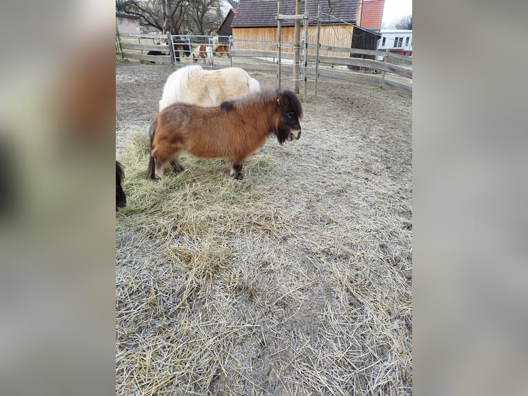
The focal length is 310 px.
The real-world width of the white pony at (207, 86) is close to 0.35m.
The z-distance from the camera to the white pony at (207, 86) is 2.90m.
